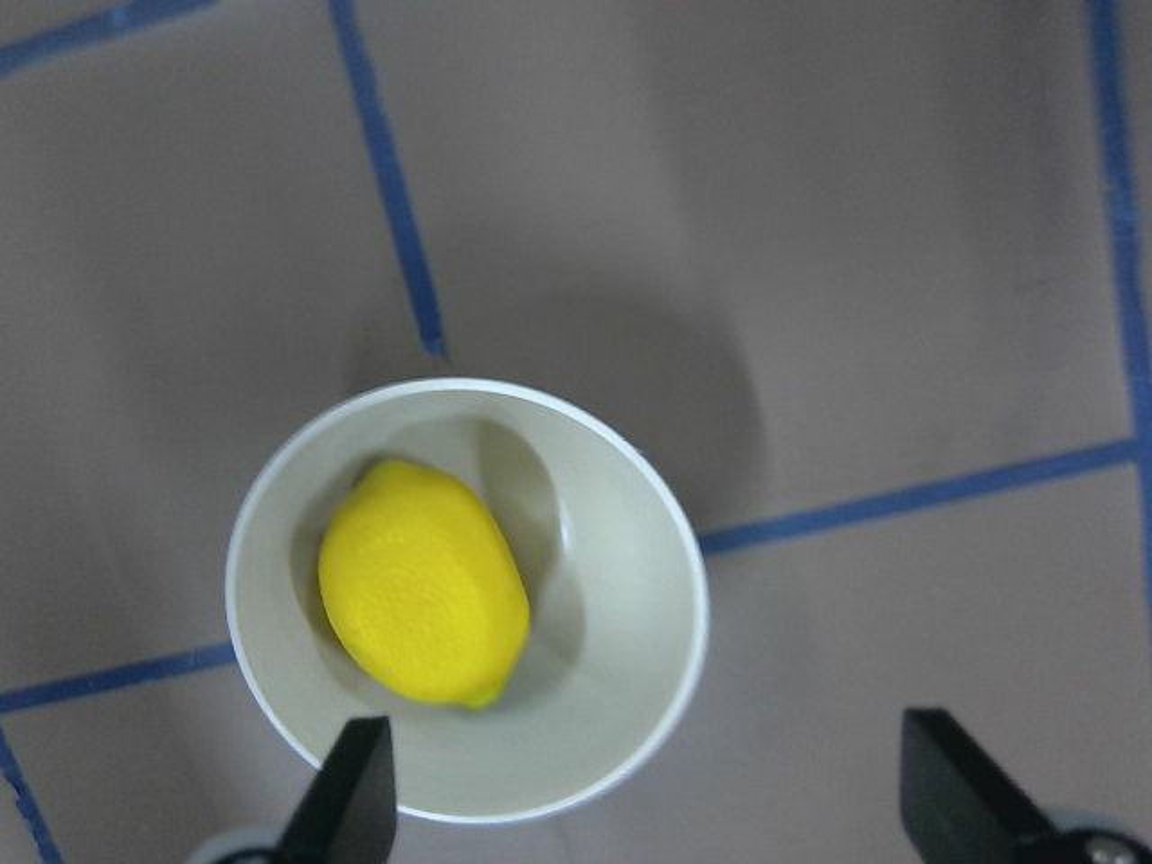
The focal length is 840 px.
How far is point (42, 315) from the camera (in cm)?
31.8
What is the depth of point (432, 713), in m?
0.31
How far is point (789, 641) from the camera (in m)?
0.33
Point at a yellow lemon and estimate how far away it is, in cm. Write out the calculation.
Location: (422, 589)
Opposite edges: (326, 535), (526, 635)
Apparent size = sqrt((526 - 326)^2 + (635 - 535)^2) = 224 px
Physical size: about 7.6 cm
Distance = focal length * physical size / apparent size = 840 * 7.6 / 224 = 28.5 cm
